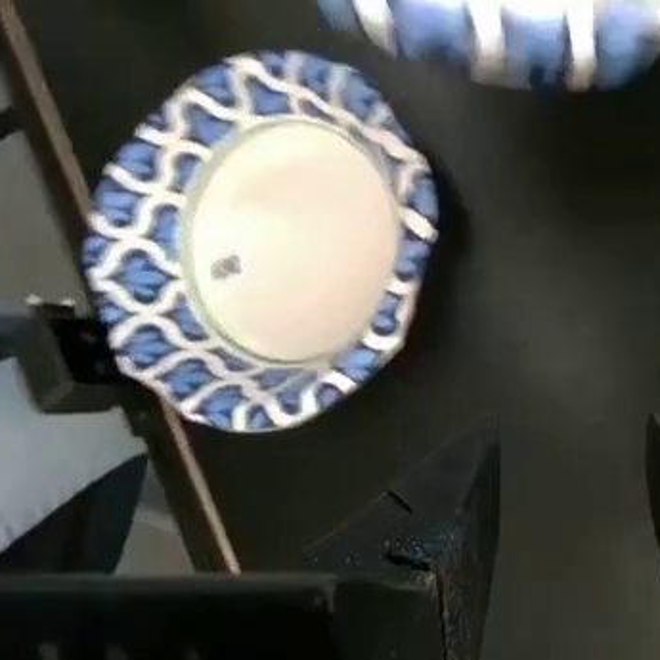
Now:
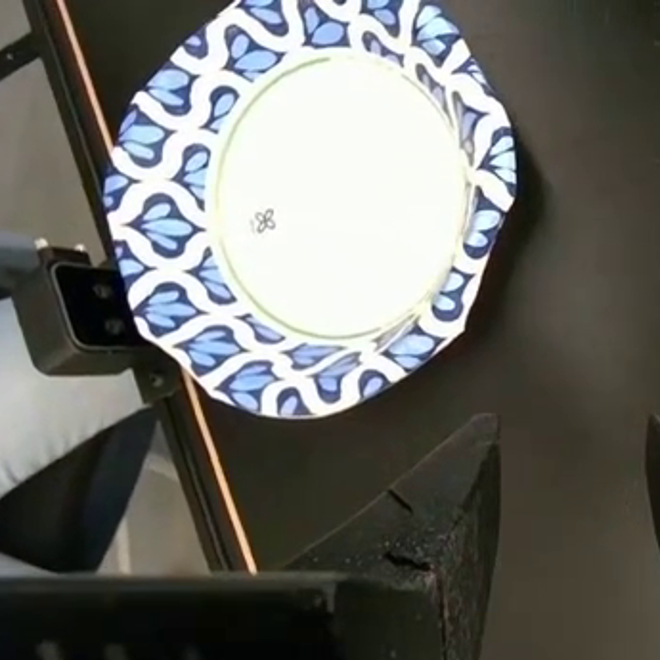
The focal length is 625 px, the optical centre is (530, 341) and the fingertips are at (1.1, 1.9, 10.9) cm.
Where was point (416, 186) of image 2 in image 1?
[356, 226]
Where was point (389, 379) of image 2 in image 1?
[341, 390]
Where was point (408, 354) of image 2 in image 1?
[355, 367]
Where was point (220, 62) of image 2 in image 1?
[180, 133]
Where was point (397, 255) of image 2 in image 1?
[343, 285]
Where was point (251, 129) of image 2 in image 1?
[212, 188]
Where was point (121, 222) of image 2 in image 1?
[100, 276]
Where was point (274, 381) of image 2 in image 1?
[243, 401]
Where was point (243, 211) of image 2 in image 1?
[211, 259]
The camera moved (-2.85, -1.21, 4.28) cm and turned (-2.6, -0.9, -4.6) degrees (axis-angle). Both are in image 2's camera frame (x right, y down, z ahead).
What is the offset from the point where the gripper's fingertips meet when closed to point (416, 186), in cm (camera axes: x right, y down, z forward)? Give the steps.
Same point in image 1: (356, 226)
Lens distortion: small
With the camera's turn undone = (356, 226) rotated by (2.6, 0.9, 4.6) degrees = (376, 184)
Disparity in x = 376 - 416 = -40 px
Pixels from centre = 376 - 530 = -154 px
Depth = (focal length * move right - pixels from centre * move ahead) / disparity = (625 * (-2.85) - (-154) * 4.28) / (-40) = (-1781.25 - (-659.12)) / (-40) = -1122.13 / (-40) = 28.1 cm
Right of the camera = (x - centre x) * depth / focal length = (416 - 530) * 28.1 / 625 = -5.1 cm
Down from the camera = (y - centre y) * depth / focal length = (186 - 341) * 28.1 / 625 = -7.0 cm
Offset = (right, down, depth) - fingertips = (-5.1, -7.0, 28.1) - (1.1, 1.9, 10.9) = (-6.2, -8.9, 17.2) cm
Between the fingers? no
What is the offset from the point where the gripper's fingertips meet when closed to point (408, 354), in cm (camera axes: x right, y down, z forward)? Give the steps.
Same point in image 1: (355, 367)
Lens distortion: small
With the camera's turn undone = (355, 367) rotated by (2.6, 0.9, 4.6) degrees = (365, 325)
Disparity in x = 365 - 408 = -43 px
Pixels from centre = 365 - 530 = -165 px
Depth = (focal length * move right - pixels from centre * move ahead) / disparity = (625 * (-2.85) - (-165) * 4.28) / (-43) = (-1781.25 - (-706.2)) / (-43) = -1075.05 / (-43) = 25.0 cm
Right of the camera = (x - centre x) * depth / focal length = (408 - 530) * 25.0 / 625 = -4.9 cm
Down from the camera = (y - centre y) * depth / focal length = (354 - 341) * 25.0 / 625 = 0.5 cm
Offset = (right, down, depth) - fingertips = (-4.9, 0.5, 25.0) - (1.1, 1.9, 10.9) = (-6.0, -1.4, 14.1) cm
Between the fingers? no
